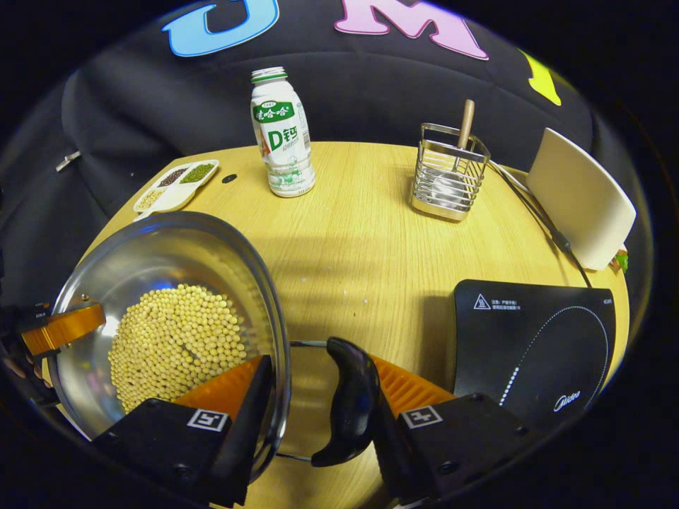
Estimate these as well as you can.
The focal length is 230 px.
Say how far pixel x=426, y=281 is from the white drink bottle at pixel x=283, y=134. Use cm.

23.2 cm

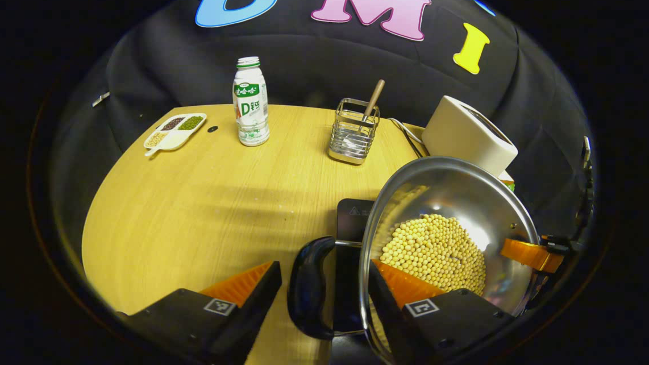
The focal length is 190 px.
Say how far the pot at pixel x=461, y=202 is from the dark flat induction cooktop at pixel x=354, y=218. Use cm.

16.1 cm

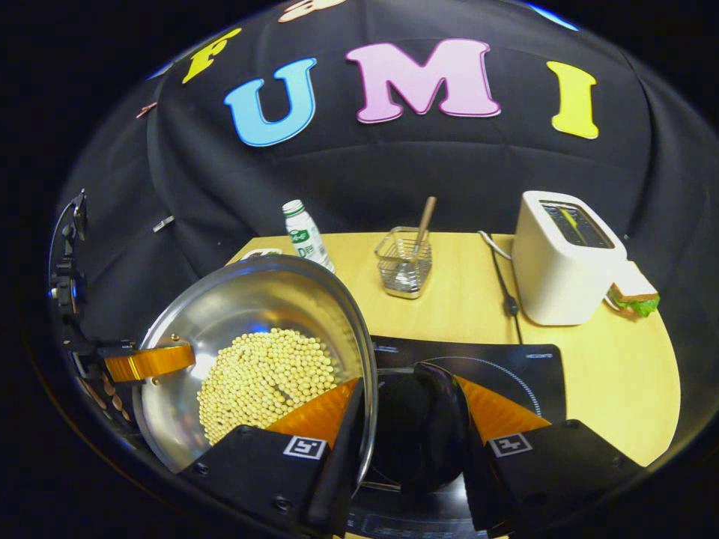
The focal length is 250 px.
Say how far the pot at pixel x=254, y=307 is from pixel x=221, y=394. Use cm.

11.0 cm

